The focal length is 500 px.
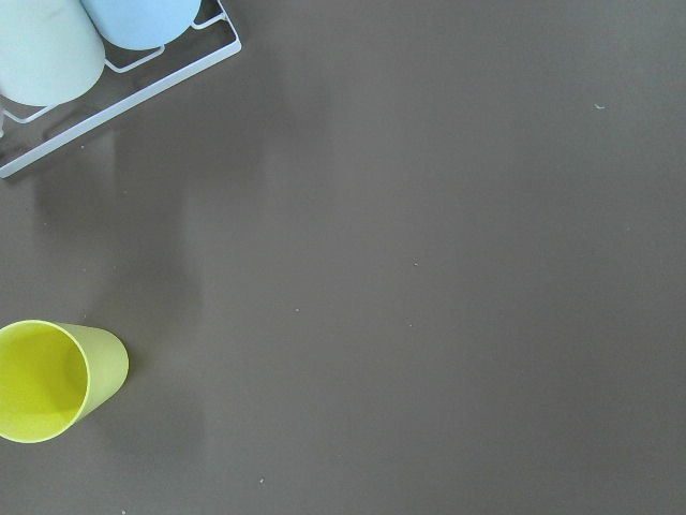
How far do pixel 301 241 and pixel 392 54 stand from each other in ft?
0.559

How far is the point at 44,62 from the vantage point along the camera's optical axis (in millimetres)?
289

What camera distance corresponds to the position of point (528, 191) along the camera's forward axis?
398 mm

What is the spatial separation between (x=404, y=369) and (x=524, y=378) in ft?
0.305

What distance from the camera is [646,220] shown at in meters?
0.396

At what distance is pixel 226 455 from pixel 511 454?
0.217 m

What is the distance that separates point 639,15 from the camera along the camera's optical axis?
411 millimetres

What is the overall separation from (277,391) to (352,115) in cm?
22.5

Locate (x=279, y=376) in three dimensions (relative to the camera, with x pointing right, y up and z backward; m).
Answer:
(-0.049, -0.089, -0.383)

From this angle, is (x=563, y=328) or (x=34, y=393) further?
(x=563, y=328)

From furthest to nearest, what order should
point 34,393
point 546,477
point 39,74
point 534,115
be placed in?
point 534,115 > point 546,477 > point 34,393 > point 39,74

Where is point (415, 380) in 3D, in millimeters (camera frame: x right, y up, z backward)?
(55, -92, -384)

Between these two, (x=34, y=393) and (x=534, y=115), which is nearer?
(x=34, y=393)

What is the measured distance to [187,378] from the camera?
0.382 m

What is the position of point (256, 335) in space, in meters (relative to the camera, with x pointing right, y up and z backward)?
(-0.067, -0.058, -0.386)

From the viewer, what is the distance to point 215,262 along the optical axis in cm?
39.0

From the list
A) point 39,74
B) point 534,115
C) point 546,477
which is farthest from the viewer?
point 534,115

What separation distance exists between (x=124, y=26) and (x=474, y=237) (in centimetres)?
28.3

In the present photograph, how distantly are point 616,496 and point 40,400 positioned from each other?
1.397ft

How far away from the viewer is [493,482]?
0.378 meters

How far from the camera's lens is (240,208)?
394 millimetres

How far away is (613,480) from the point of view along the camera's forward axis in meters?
0.379

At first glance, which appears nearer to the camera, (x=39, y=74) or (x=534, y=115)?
(x=39, y=74)
